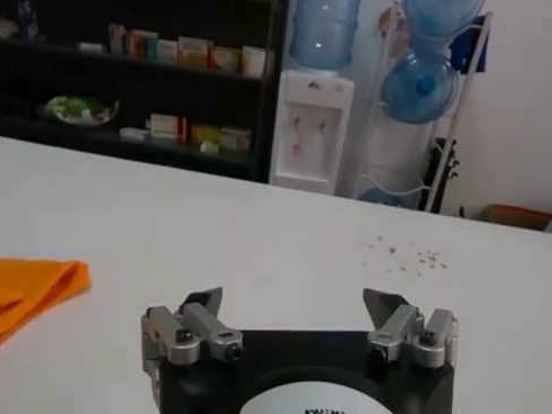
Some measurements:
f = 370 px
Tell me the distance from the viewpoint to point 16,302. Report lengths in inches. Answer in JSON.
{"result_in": 13.7}
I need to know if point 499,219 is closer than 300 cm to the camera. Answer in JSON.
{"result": true}
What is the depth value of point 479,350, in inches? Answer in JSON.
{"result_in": 14.5}
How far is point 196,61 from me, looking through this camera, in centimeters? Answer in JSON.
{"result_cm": 170.8}
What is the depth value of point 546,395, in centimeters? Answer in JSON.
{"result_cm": 32.7}
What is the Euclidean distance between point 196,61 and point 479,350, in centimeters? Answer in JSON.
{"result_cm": 166.6}
